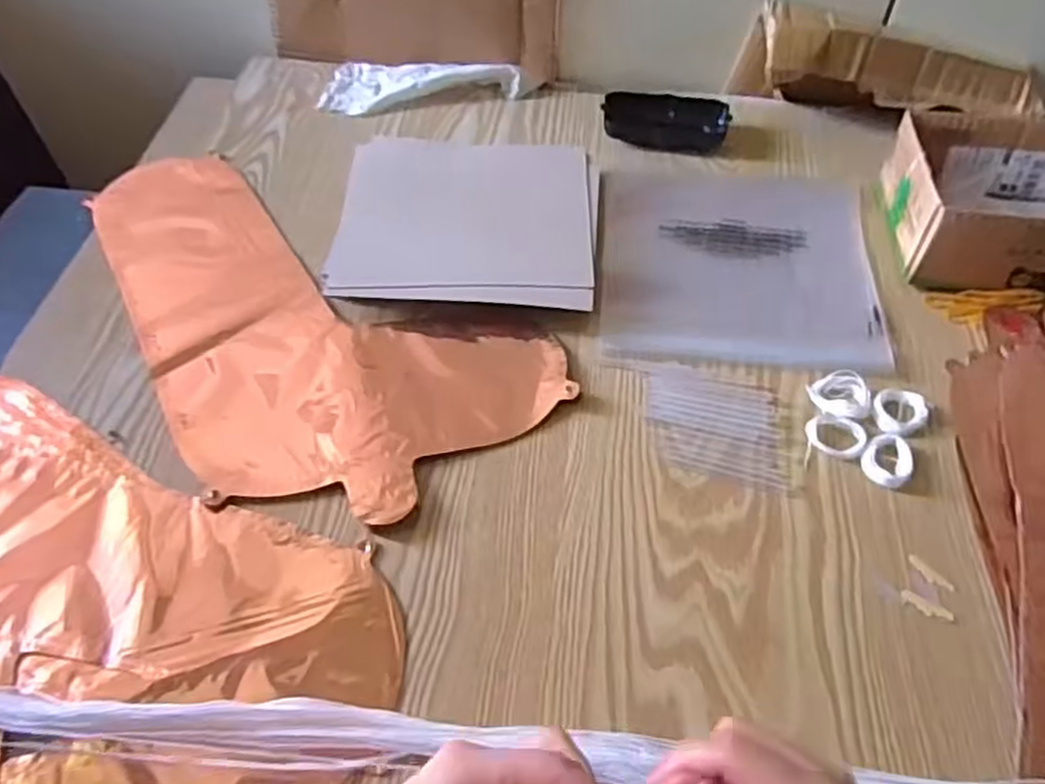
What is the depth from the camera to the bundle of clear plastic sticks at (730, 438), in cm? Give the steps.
Opposite edges: (646, 407), (794, 445)
True size across the line of sight ≈ 9.9 cm
Apparent size = √((794 - 646)² + (445 - 407)²) = 153 px
Focal length ≈ 750 px
Depth = focal length × true size / apparent size = 750 × 9.9 / 153 = 48.5 cm
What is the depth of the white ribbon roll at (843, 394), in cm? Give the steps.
Opposite edges: (807, 394), (871, 394)
True size across the line of sight ≈ 4.2 cm
Apparent size = 871 - 807 = 64 px
Depth = focal length × true size / apparent size = 750 × 4.2 / 64 = 49.2 cm
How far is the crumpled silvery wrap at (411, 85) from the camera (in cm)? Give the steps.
Opposite edges: (323, 90), (533, 90)
True size across the line of sight ≈ 19.5 cm
Apparent size = 533 - 323 = 210 px
Depth = focal length × true size / apparent size = 750 × 19.5 / 210 = 69.6 cm
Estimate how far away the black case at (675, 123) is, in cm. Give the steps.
Opposite edges: (601, 109), (730, 122)
True size across the line of sight ≈ 11.5 cm
Apparent size = √((730 - 601)² + (122 - 109)²) = 130 px
Depth = focal length × true size / apparent size = 750 × 11.5 / 130 = 66.3 cm
